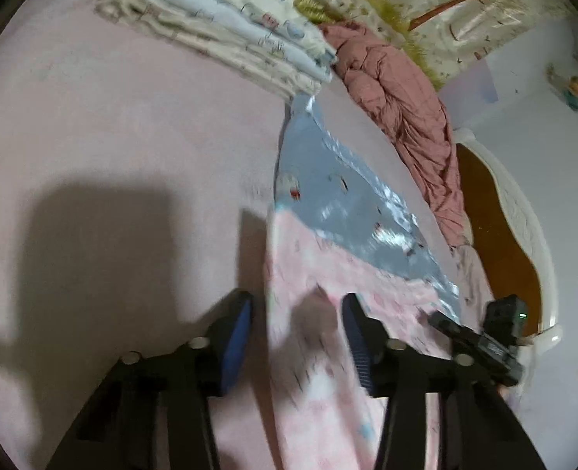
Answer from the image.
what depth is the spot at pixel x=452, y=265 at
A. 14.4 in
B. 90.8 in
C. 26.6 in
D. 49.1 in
C

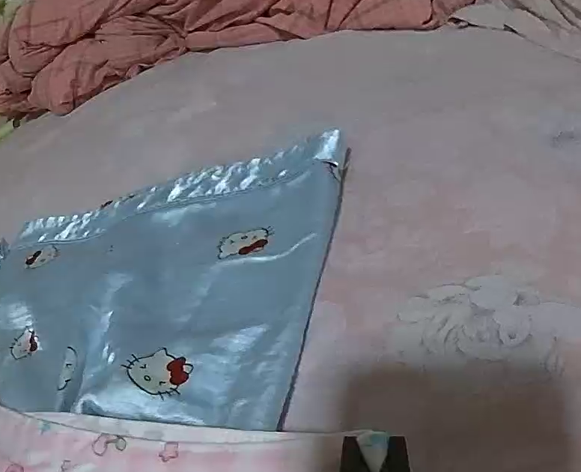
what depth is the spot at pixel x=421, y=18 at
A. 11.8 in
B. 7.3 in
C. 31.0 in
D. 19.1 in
D

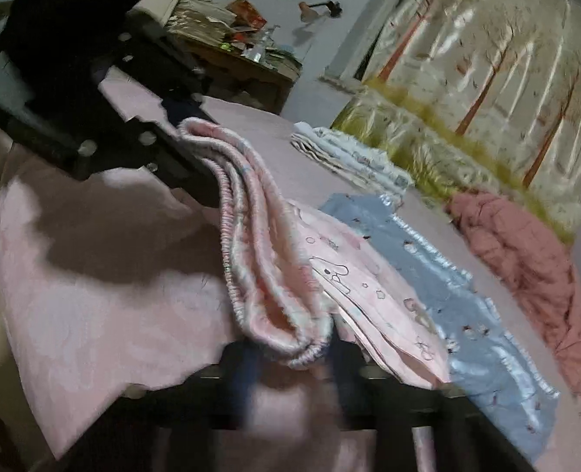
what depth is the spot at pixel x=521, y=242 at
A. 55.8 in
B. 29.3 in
B

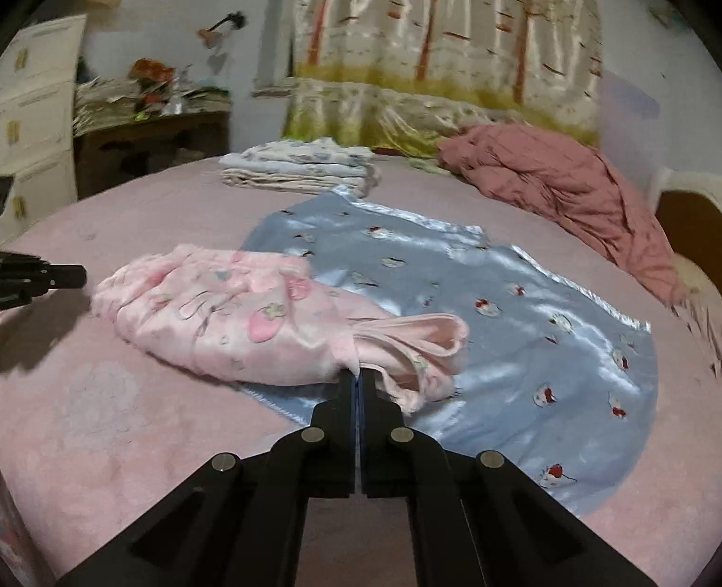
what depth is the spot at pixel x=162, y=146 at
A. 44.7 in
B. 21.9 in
A

